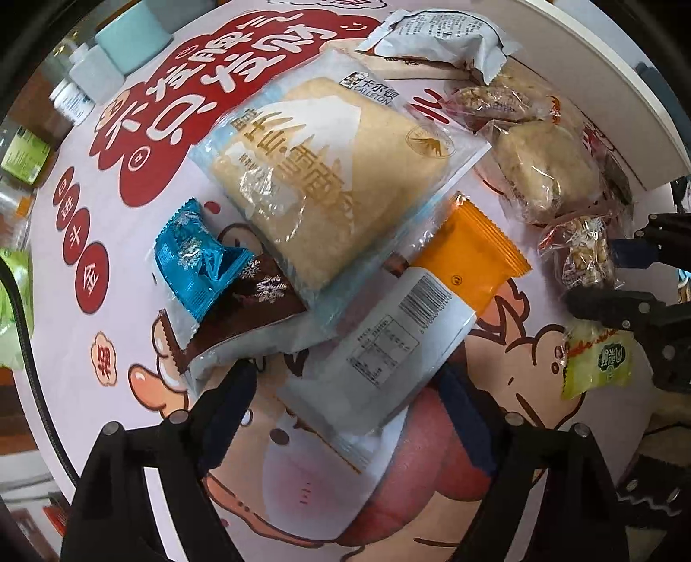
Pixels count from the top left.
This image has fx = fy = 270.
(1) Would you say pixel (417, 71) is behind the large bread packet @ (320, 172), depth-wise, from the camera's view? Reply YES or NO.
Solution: YES
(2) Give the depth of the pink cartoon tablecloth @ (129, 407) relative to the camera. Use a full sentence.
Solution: From the lens, the pink cartoon tablecloth @ (129, 407) is about 121 mm away.
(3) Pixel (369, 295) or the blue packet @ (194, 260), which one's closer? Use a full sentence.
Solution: When the blue packet @ (194, 260) and pixel (369, 295) are compared by distance to the camera, the closer is the blue packet @ (194, 260).
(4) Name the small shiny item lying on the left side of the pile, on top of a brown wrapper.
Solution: A blue wrapped snack
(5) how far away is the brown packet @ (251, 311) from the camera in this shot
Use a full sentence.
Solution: In camera coordinates, the brown packet @ (251, 311) has a depth of 109 mm.
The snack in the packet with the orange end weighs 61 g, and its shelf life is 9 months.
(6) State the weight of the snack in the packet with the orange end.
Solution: 61 g
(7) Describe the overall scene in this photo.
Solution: Several packaged snacks lie on a pale pink surface printed with cartoon figures and red Chinese lettering. Black gripper parts reach in from the bottom and right edges. A few bottles and containers stand in the background at the upper left.
